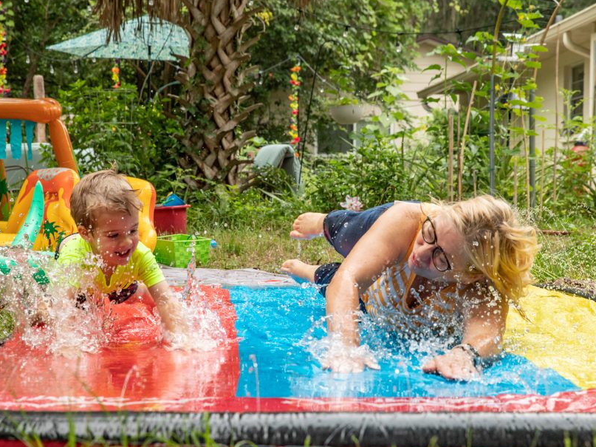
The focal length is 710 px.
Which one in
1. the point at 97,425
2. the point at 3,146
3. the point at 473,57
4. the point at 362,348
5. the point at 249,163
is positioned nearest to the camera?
the point at 97,425

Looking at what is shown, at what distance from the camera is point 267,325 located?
333 cm

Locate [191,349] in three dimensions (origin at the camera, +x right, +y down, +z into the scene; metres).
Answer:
(-0.42, 0.50, 2.82)

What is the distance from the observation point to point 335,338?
2.62 metres

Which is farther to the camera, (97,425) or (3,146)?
(3,146)

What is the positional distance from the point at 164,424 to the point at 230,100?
6.53m

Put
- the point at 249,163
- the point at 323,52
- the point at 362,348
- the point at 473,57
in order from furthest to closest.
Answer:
the point at 323,52 > the point at 249,163 > the point at 473,57 > the point at 362,348

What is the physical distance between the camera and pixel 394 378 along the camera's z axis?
236 centimetres

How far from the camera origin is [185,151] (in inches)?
316

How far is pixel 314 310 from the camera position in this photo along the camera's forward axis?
3683mm

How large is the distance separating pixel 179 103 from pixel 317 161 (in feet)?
15.7

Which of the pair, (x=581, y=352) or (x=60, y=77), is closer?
(x=581, y=352)

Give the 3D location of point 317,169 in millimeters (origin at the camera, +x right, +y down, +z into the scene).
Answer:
(275, -744, 9879)

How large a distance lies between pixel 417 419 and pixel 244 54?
22.0 ft

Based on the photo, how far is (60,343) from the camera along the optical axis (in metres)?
2.82

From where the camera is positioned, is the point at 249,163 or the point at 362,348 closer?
the point at 362,348

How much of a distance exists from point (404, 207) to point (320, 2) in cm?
589

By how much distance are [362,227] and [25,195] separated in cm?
277

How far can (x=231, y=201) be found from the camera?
758 cm

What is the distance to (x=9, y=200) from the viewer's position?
224 inches

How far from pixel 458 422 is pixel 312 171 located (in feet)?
28.2

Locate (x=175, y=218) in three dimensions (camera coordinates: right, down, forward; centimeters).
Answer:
(-109, -5, 635)

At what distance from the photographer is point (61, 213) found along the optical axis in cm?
469
